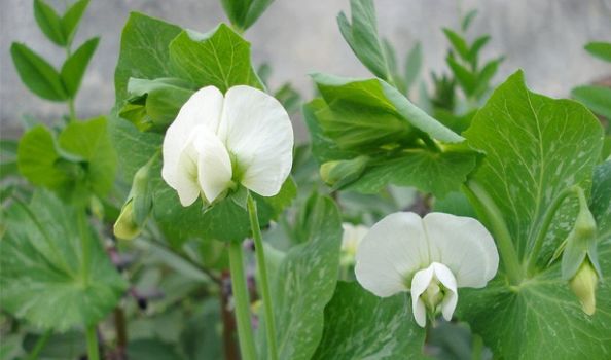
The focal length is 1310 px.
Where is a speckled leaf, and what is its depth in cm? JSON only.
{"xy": [533, 158], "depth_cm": 31.1}
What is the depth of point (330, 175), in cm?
31.2
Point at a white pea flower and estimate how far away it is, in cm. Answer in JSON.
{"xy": [426, 259], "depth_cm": 30.1}
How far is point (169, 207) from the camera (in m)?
0.337
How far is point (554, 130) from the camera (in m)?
0.303
